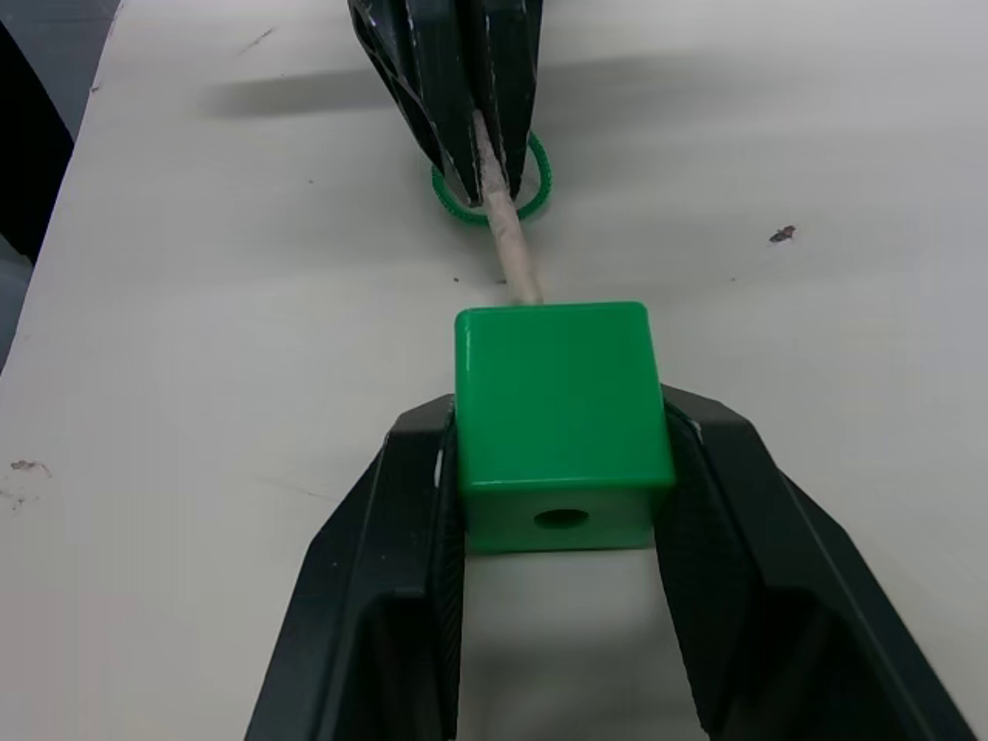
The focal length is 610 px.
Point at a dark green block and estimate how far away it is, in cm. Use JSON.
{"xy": [561, 420], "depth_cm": 7.8}
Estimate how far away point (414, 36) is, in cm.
9.5
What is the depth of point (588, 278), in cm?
11.8
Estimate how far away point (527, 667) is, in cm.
8.4
